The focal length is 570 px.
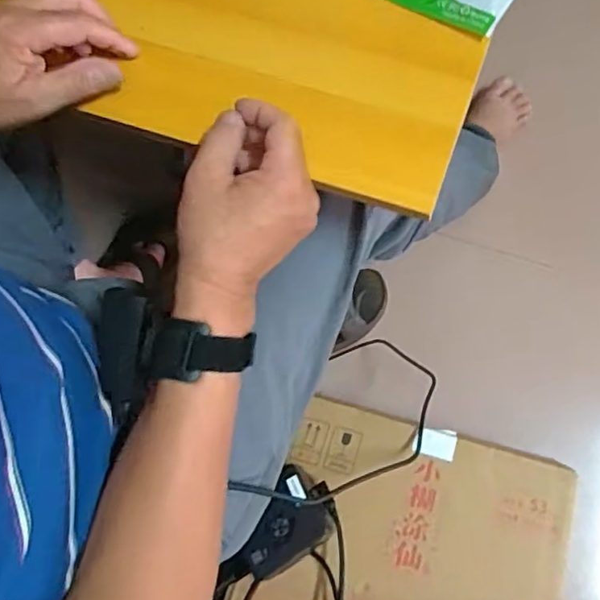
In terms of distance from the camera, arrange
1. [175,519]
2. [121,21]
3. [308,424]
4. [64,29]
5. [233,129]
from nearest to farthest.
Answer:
[175,519], [233,129], [64,29], [121,21], [308,424]

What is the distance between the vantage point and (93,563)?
34.5 cm

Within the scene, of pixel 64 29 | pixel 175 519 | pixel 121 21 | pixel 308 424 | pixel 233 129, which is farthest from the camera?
pixel 308 424

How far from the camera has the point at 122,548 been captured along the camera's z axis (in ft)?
1.126

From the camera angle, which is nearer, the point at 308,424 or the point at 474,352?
the point at 308,424

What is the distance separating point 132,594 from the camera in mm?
335

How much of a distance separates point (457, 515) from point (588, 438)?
2.664 ft

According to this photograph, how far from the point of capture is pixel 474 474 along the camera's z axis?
0.590 m

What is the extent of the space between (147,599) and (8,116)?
0.329 metres

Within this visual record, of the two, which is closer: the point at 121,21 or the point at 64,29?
the point at 64,29

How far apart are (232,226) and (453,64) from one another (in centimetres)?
22.1

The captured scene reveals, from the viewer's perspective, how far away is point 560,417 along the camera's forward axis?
1228mm

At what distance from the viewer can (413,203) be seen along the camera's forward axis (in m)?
0.392

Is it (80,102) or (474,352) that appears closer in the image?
(80,102)

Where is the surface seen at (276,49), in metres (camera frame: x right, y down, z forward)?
(-0.015, -0.207, 0.456)

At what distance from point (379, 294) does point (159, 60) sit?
0.500 m

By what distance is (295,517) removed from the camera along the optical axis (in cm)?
56.8

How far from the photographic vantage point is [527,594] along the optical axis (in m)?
0.548

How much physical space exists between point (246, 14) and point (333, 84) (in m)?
0.102

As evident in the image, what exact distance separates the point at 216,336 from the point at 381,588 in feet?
1.163

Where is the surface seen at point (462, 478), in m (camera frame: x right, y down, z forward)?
(0.176, 0.184, 0.592)

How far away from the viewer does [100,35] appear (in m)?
0.439

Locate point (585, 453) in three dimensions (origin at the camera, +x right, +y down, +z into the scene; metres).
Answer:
(0.653, 0.342, 1.219)
